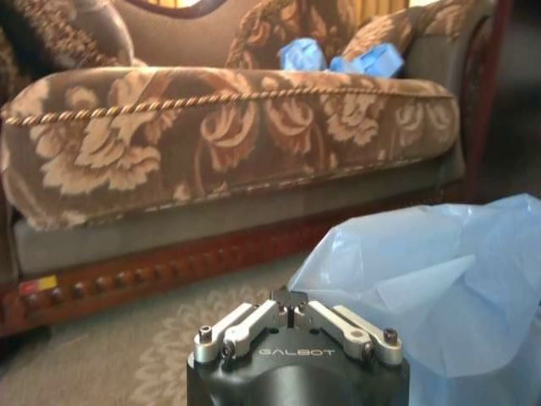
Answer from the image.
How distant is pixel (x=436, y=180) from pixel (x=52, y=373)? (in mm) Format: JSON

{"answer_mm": 1332}

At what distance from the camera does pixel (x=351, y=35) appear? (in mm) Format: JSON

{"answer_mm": 1523}

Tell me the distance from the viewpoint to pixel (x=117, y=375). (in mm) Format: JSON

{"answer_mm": 577}

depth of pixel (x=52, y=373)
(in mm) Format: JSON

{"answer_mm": 576}

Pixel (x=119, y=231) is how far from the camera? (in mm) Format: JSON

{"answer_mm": 604}

